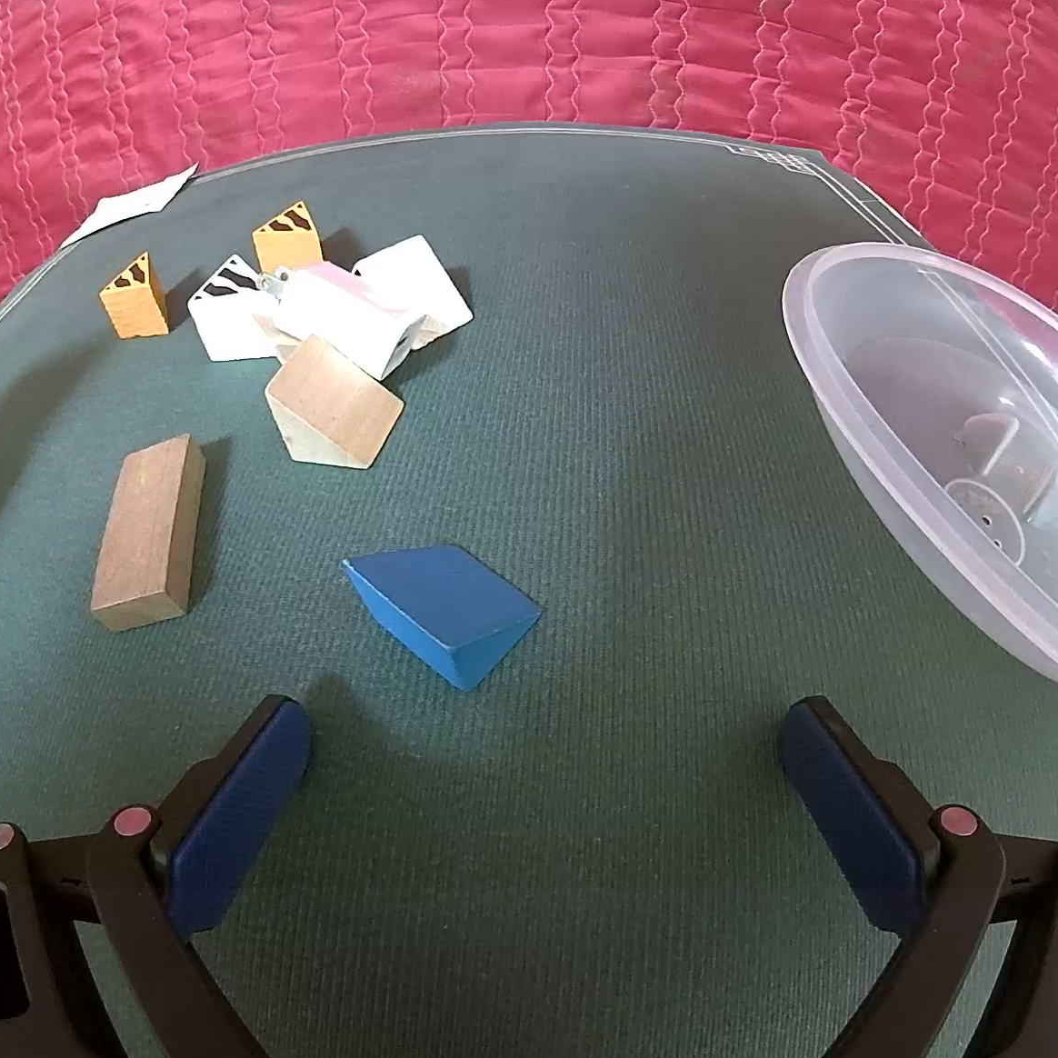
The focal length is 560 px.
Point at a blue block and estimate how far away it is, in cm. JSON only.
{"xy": [438, 600], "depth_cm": 11.2}
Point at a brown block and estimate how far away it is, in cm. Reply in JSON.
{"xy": [144, 563], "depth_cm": 12.1}
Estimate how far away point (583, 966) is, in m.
0.08
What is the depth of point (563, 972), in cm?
8.2
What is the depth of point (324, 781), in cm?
10.4
